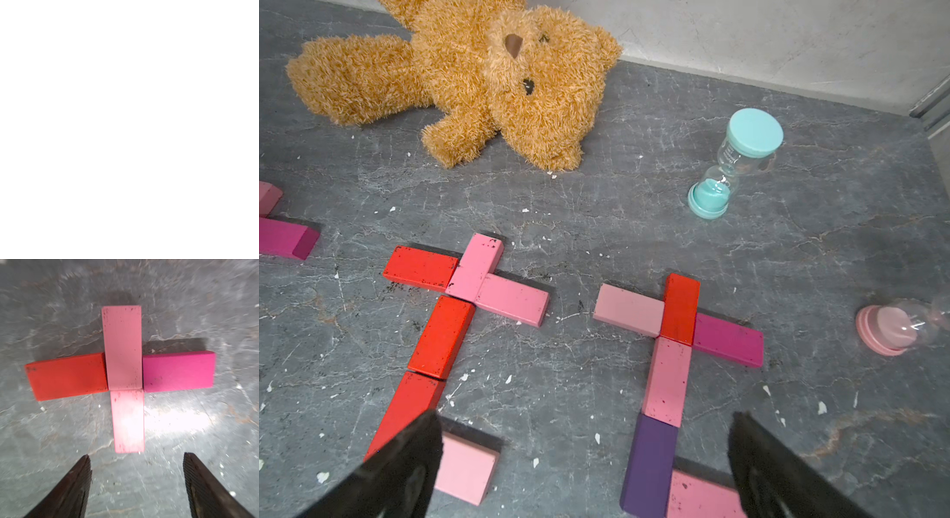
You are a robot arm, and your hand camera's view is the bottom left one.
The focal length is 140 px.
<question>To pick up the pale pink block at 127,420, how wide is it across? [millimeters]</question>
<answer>29 millimeters</answer>
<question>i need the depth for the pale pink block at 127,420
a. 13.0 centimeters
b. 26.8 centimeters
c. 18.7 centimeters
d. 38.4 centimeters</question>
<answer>a</answer>
